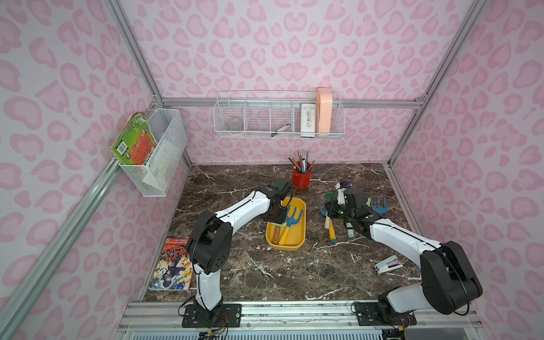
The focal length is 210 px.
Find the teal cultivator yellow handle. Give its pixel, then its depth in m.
(379, 209), 1.037 m
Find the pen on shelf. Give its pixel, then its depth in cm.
(288, 126), 100.7 cm
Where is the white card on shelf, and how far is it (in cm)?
(308, 111), 93.7 cm
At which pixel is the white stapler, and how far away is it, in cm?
(392, 263), 84.7 cm
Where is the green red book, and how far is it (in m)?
(135, 144), 0.735 m
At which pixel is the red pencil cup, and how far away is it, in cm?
(301, 176), 107.1 cm
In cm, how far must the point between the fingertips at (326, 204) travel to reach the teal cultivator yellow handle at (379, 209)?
31.4
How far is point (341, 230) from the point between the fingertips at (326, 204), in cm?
15.3
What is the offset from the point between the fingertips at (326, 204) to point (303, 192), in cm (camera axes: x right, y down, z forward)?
-8.0, -3.9, 18.9
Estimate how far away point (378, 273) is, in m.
0.835
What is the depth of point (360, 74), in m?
0.902
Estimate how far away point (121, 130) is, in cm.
67.6
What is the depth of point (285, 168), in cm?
121.3
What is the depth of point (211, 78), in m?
0.908
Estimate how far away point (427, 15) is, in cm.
74.5
